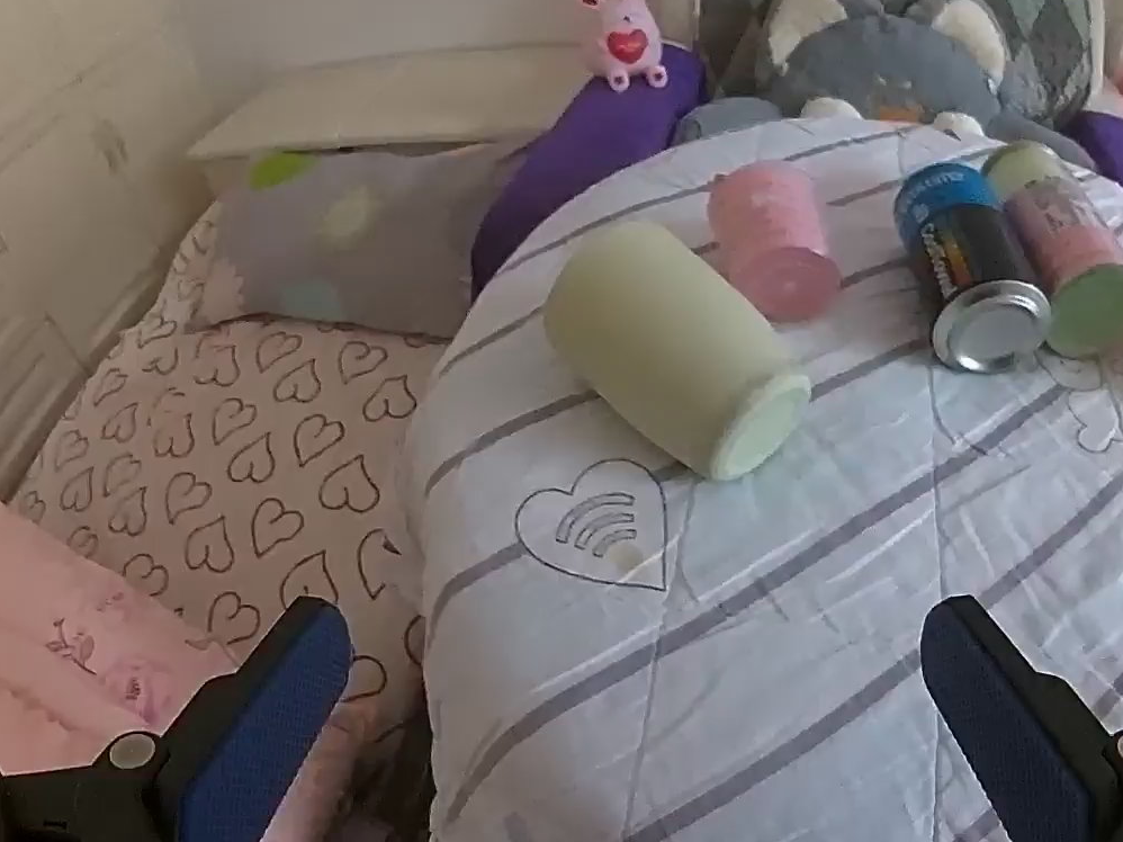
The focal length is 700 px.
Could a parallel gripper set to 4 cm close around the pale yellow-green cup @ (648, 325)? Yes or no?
No

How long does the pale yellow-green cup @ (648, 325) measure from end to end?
12 cm

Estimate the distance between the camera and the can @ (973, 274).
30 cm

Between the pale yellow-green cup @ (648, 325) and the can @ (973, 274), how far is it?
16 cm

